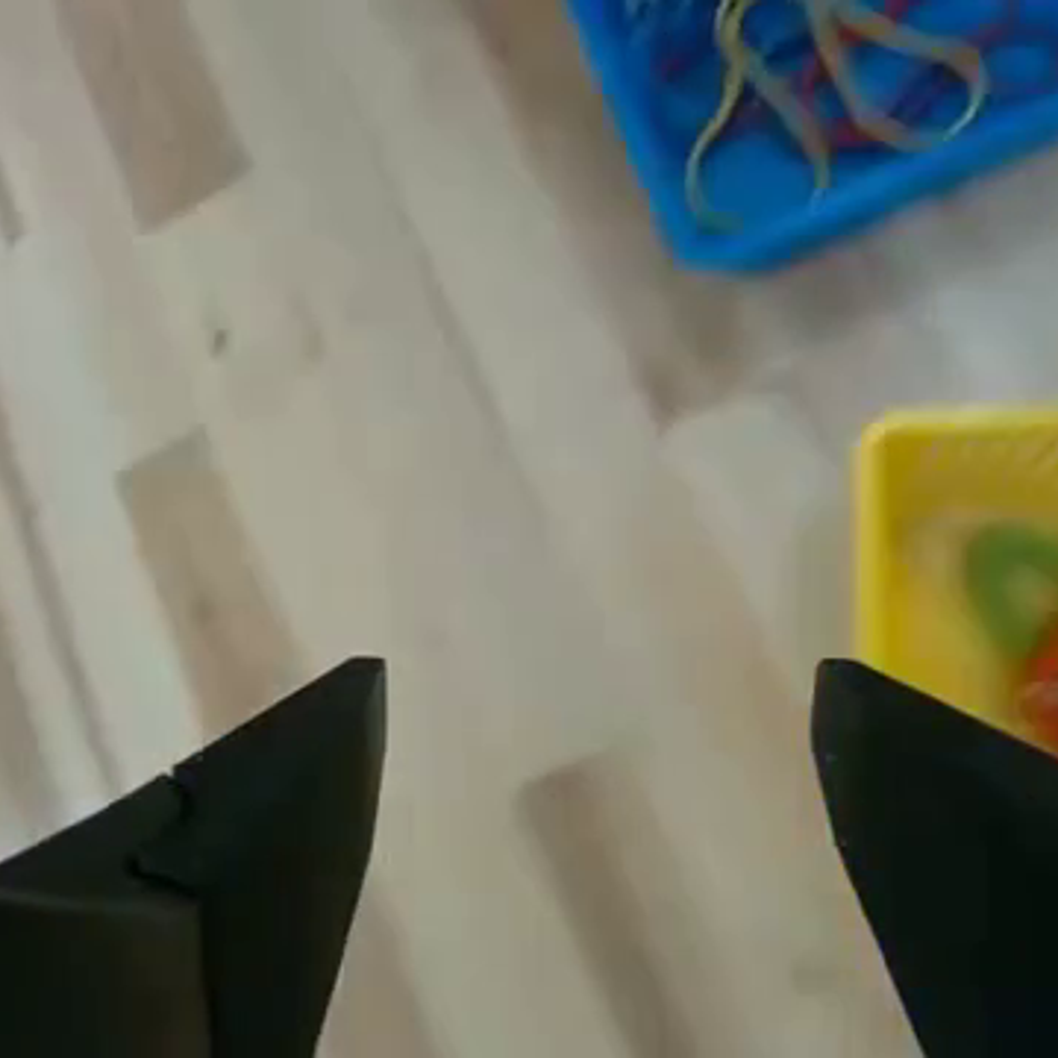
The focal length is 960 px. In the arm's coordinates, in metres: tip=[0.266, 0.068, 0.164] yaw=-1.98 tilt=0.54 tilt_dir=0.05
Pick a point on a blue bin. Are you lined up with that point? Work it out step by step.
Blue bin: pixel (792, 218)
Spot straight below the gripper: (699, 666)
Gap right in the image: about 0.027 m
Gap up in the image: about 0.106 m
Image right, in the arm's axes = (cos(yaw), sin(yaw)) = (cos(-1.98), sin(-1.98)) = (-0.398, -0.917)
Image up, in the arm's axes = (-sin(yaw), cos(yaw)) = (0.917, -0.398)
Move = gap right * image right + gap up * image up = 0.027 * (-0.398, -0.917) + 0.106 * (0.917, -0.398) = (0.086, -0.067) m
Goal = tip + move = (0.266, 0.068) + (0.086, -0.067) = (0.352, 0.001) m
Length of the move = sqrt(0.086^2 + (-0.067)^2) = 0.109 m
Lined up (within 0.02 m)? 0.109 >= 0.02, so no
